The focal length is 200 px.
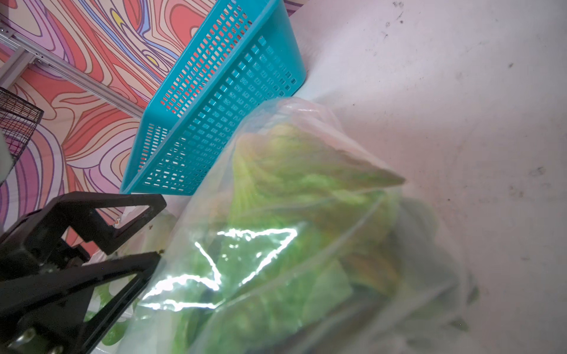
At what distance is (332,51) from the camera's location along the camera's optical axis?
0.891 ft

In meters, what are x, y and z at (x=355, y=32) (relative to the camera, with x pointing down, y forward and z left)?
(-0.172, 0.255, -0.105)

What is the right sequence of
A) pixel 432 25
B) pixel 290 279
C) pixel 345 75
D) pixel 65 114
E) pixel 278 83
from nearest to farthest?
pixel 290 279
pixel 432 25
pixel 345 75
pixel 278 83
pixel 65 114

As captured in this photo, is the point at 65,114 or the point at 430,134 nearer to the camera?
the point at 430,134

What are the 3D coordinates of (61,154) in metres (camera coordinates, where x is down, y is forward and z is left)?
(-0.065, 0.611, 0.654)

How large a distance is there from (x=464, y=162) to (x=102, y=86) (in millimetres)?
959

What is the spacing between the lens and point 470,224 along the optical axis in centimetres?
12.3

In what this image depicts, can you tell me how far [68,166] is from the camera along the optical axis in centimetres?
62.0

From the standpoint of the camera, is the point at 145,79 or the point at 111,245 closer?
the point at 111,245

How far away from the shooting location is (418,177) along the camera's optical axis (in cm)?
14.9

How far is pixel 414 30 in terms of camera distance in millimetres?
200

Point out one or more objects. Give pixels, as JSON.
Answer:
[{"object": "bag", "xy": [306, 214]}]

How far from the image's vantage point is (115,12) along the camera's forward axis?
479mm

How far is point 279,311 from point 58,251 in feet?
0.66

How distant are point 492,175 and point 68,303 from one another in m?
0.28

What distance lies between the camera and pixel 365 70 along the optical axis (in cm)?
22.1

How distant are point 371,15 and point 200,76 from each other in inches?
13.27

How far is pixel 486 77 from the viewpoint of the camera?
0.14 metres
